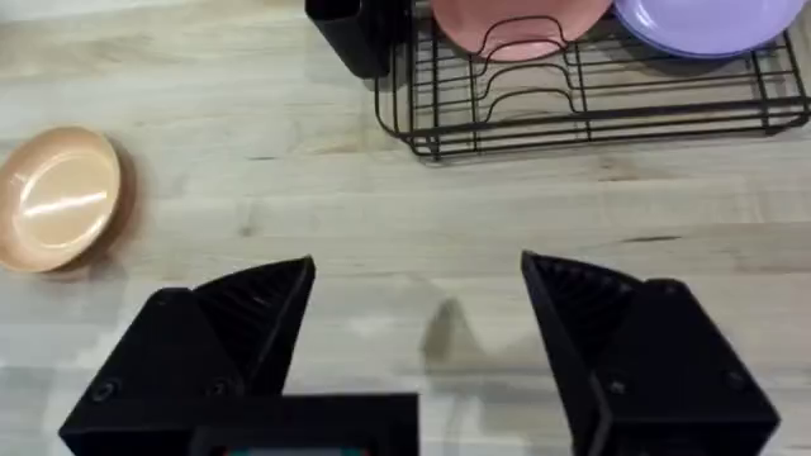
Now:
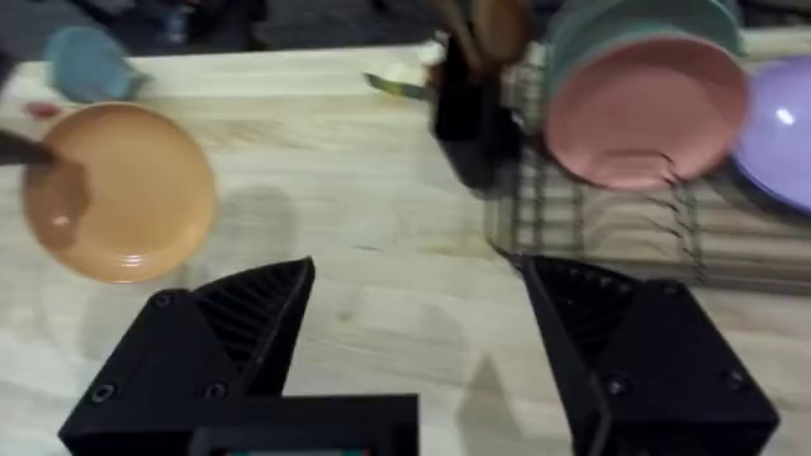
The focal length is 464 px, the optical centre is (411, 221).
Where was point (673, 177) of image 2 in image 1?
[562, 42]
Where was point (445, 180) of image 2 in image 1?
[338, 76]
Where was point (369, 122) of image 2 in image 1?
[249, 24]
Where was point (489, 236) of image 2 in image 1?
[388, 126]
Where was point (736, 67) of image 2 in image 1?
out of view
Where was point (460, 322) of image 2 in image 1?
[369, 217]
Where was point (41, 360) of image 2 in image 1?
out of view
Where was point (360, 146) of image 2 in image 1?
[242, 52]
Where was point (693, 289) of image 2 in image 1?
[586, 149]
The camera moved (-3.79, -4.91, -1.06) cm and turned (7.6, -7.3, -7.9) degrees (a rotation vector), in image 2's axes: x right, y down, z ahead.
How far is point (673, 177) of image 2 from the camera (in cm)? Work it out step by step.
Same point in image 1: (562, 42)
Lens distortion: small
With the camera's turn undone = (562, 42) rotated by (-7.6, 7.3, 7.9) degrees = (643, 128)
Disparity in y = 128 - 177 = -49 px
Pixels from centre = 128 - 221 = -93 px
Depth = (focal length * move down - pixels from centre * move ahead) / disparity = (464 * (-4.91) - (-93) * (-1.06)) / (-49) = (-2278.24 - 98.58) / (-49) = -2376.82 / (-49) = 48.5 cm
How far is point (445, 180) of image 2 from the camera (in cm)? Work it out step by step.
Same point in image 1: (338, 76)
Lens distortion: small
With the camera's turn undone = (338, 76) rotated by (-7.6, 7.3, 7.9) degrees = (415, 138)
Disparity in y = 138 - 180 = -42 px
Pixels from centre = 138 - 221 = -83 px
Depth = (focal length * move down - pixels from centre * move ahead) / disparity = (464 * (-4.91) - (-83) * (-1.06)) / (-42) = (-2278.24 - 87.98) / (-42) = -2366.22 / (-42) = 56.3 cm
